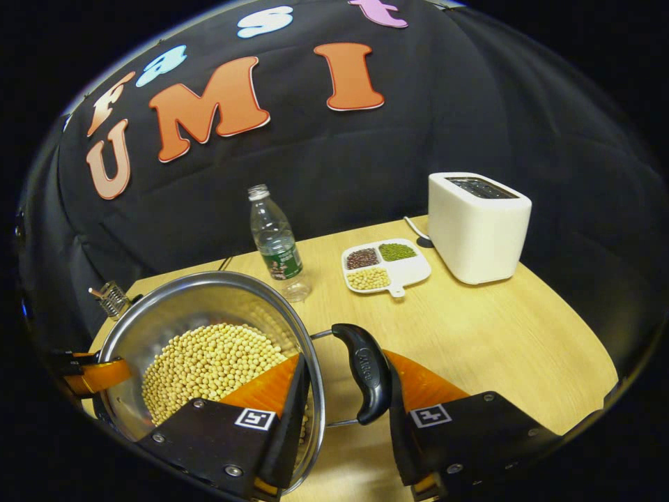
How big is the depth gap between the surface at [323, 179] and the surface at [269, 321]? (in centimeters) 41.0 centimeters.
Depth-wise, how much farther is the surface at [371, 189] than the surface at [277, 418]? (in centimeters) 56.4 centimeters.
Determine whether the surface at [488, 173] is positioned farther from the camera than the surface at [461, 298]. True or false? True.
